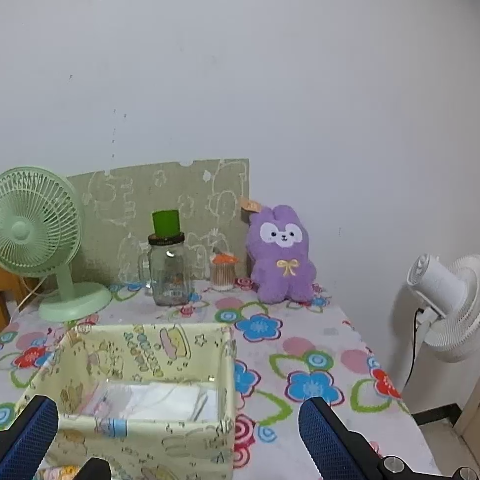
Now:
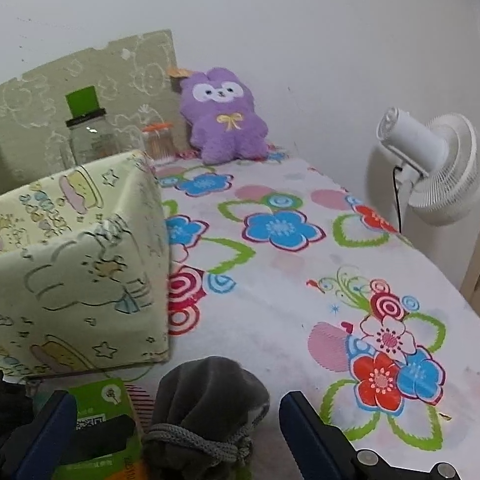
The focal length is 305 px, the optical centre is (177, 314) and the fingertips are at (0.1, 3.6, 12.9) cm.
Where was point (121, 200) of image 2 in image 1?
[229, 399]
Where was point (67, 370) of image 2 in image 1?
out of view
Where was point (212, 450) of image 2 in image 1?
out of view
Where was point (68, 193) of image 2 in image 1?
[165, 342]
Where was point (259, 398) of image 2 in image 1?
out of view
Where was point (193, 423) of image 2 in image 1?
out of view
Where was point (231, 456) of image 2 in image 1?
out of view
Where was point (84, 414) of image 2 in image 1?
out of view
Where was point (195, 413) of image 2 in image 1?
out of view
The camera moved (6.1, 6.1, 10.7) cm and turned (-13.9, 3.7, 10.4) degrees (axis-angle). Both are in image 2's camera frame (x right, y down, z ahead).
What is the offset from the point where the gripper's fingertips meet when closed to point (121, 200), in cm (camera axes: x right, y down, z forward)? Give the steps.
In image 1: (229, 399)
Lens distortion: too large to triangulate
Depth ~ 14.3 cm
Right of the camera ~ -2.8 cm
Down from the camera ~ -5.7 cm
Offset = (right, down, depth) - fingertips = (-2.8, -5.7, 14.3) - (0.1, 3.6, 12.9) = (-2.9, -9.3, 1.4) cm
Would the fingertips close on that exact spot? no
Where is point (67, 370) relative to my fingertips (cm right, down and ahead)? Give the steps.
In image 1: out of view, so can't triangulate
Depth ~ 19.0 cm
Right of the camera ~ -7.2 cm
Down from the camera ~ 3.7 cm
Offset = (right, down, depth) - fingertips = (-7.2, 3.7, 19.0) - (0.1, 3.6, 12.9) = (-7.3, 0.1, 6.1) cm
Would the fingertips close on that exact spot? no
